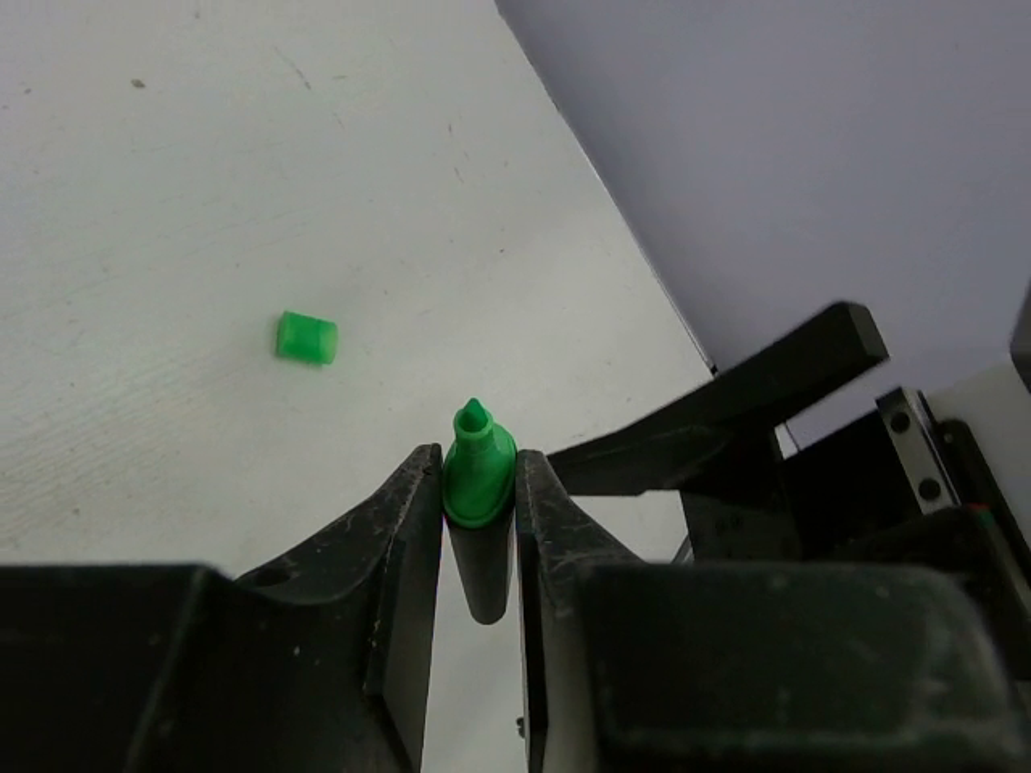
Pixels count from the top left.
The width of the green cap at x=480, y=458 is 1.5 centimetres.
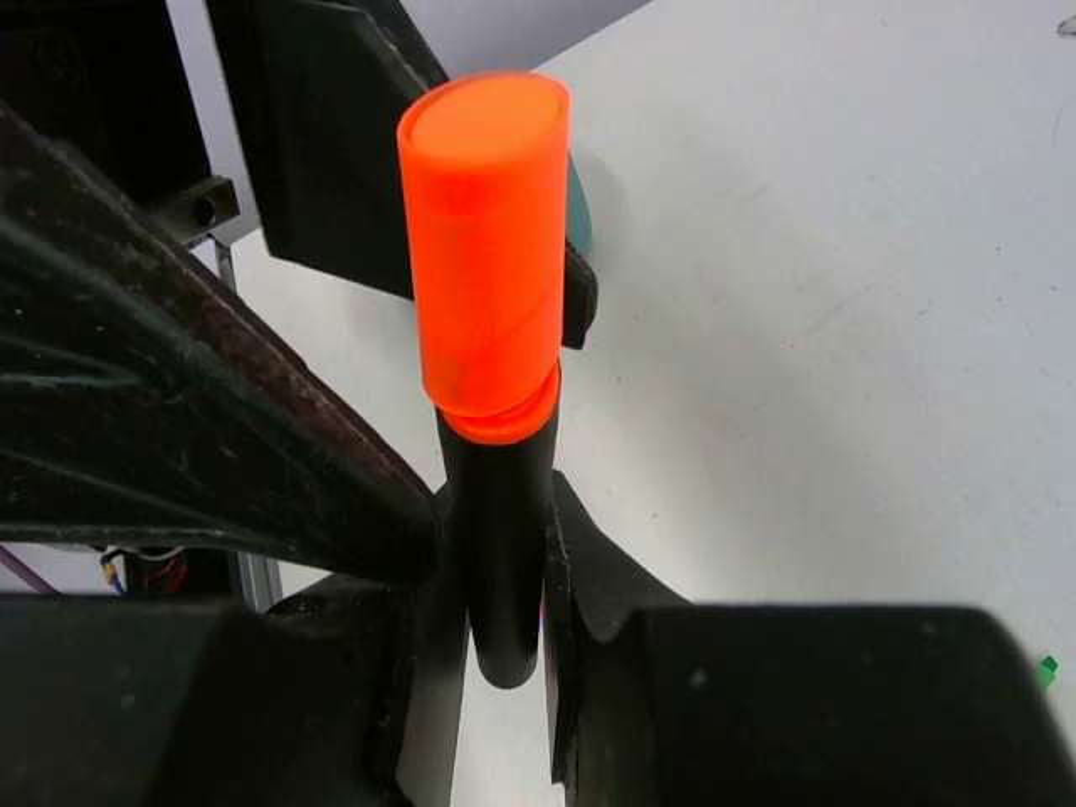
The width of the orange marker at x=483, y=142 is 1.6 centimetres.
